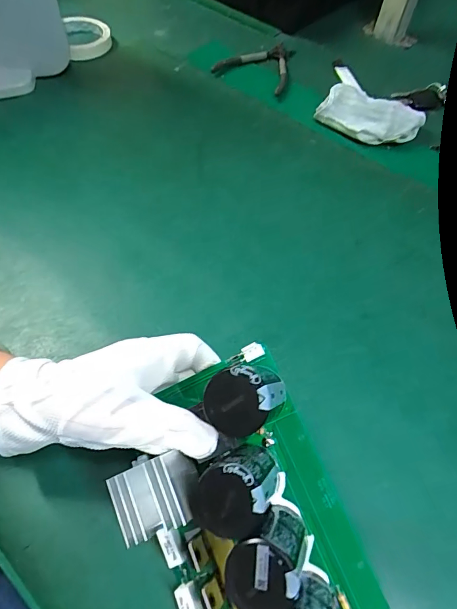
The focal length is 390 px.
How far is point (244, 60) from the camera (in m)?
0.584
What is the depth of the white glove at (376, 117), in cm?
50.9
